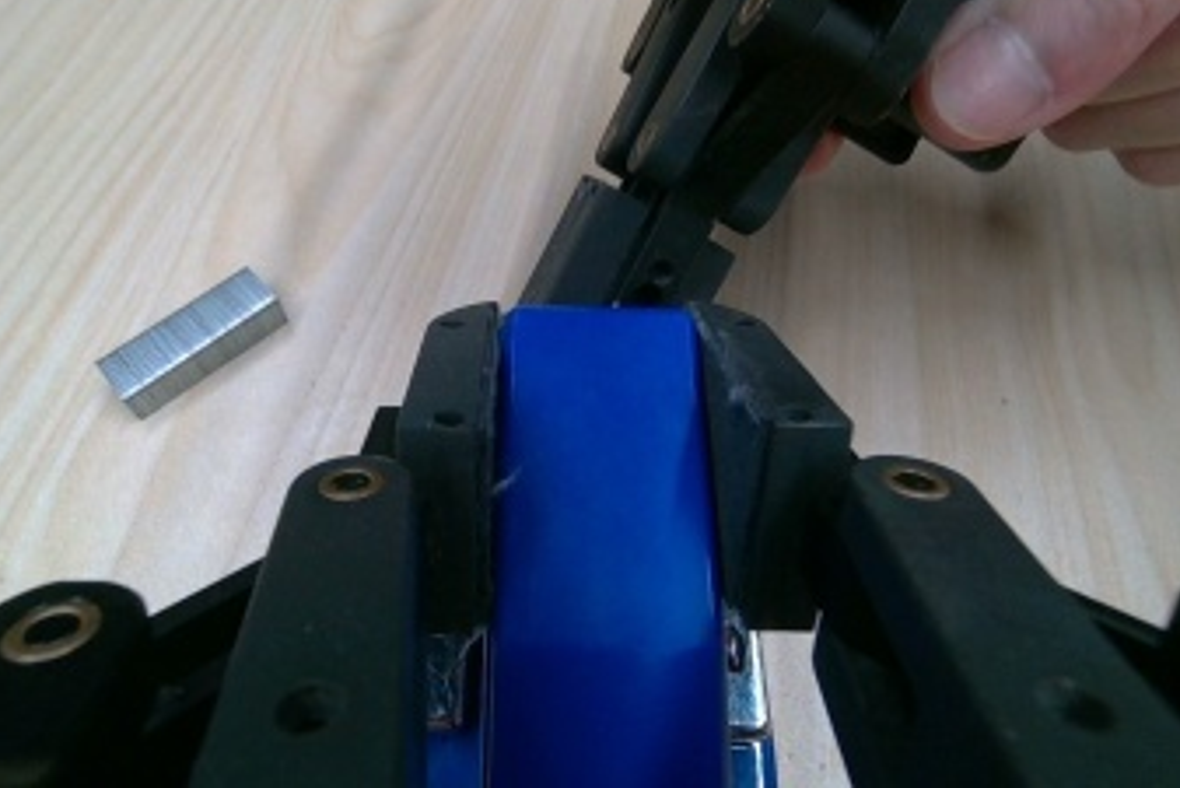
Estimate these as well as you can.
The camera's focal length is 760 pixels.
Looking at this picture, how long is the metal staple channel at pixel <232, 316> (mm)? 35 mm
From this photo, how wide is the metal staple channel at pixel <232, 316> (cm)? 1.4 cm
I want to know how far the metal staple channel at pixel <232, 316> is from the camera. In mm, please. 156 mm
